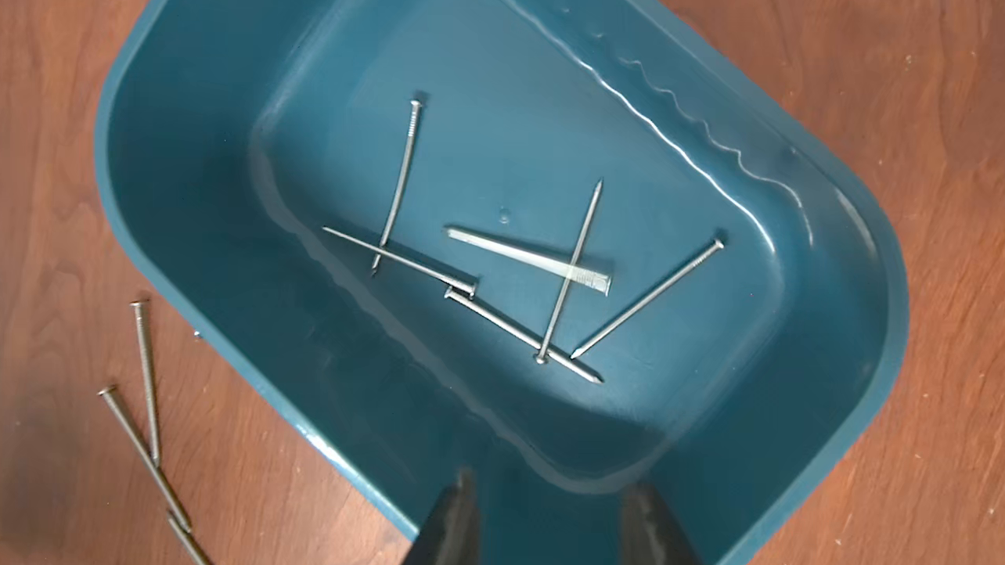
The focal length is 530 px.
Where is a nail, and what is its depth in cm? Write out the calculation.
Position in the image: (111, 390)
Endpoints: (105, 387), (191, 525)
Size in the image = √((191 − 105)² + (525 − 387)²) = 163 px
Actual size ≈ 7.2 cm
Distance from the camera = focal length × actual size ÷ size in the image = 530 × 7.2 ÷ 163 = 23.4 cm
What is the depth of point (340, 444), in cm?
16.8
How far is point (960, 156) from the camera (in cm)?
20.3
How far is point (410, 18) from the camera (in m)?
0.22
